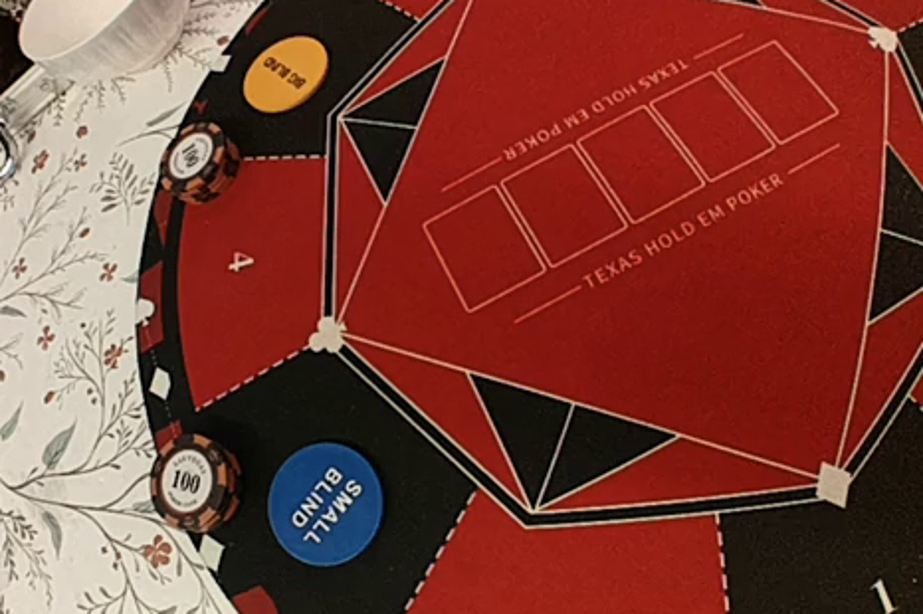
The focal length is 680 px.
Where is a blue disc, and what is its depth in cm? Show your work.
Pixel: (327, 490)
Opposite edges: (283, 547), (367, 463)
Size in pixels = √((367 − 283)² + (547 − 463)²) = 119 px
Real size ≈ 4.8 cm
Distance from the camera = focal length × real size ÷ size in pixels = 680 × 4.8 ÷ 119 = 27.4 cm
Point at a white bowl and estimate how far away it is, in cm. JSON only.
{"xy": [111, 34], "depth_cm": 31.6}
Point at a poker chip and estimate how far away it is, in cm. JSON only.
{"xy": [203, 161], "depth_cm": 31.3}
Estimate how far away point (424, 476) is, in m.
0.251
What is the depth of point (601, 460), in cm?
22.8
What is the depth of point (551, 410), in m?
0.239
